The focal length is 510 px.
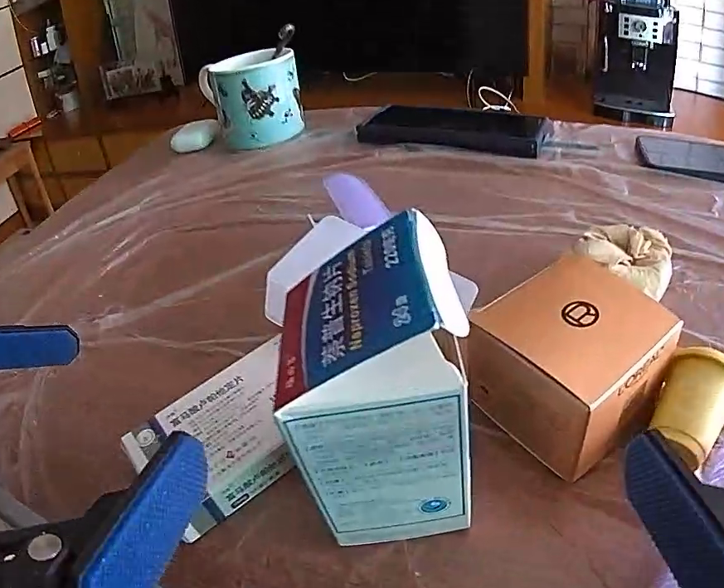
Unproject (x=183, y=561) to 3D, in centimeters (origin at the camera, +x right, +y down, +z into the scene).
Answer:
(-6.8, 9.7, 16.2)

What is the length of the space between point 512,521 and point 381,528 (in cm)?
4.6

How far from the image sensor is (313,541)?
16.4 centimetres

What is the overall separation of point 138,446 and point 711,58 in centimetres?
191.5

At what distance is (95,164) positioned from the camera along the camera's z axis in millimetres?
1995

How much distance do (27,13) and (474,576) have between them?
10.340 ft

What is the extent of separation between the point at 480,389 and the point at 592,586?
0.086 meters

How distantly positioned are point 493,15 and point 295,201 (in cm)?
121.6

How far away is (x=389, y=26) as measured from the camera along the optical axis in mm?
1401

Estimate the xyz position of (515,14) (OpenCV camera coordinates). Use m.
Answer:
(0.406, -0.780, 1.222)

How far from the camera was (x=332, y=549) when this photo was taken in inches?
6.33

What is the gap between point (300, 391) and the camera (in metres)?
0.115

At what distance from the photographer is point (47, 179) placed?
221.1cm

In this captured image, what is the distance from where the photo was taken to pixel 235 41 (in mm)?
1589

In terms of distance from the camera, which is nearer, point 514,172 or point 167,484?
point 167,484

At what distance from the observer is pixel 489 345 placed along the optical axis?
0.171m

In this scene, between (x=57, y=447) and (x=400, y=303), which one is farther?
(x=57, y=447)

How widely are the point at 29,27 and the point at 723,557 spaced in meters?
3.197

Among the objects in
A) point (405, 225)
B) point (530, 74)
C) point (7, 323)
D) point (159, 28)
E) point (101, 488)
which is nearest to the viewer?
point (405, 225)

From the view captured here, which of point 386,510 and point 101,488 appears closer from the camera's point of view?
point 386,510

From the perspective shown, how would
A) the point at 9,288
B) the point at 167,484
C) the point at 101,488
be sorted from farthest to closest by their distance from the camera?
1. the point at 9,288
2. the point at 101,488
3. the point at 167,484

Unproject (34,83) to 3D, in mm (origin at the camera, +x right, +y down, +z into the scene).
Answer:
(-1856, -1152, 2244)

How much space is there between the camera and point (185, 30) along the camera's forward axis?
63.17 inches
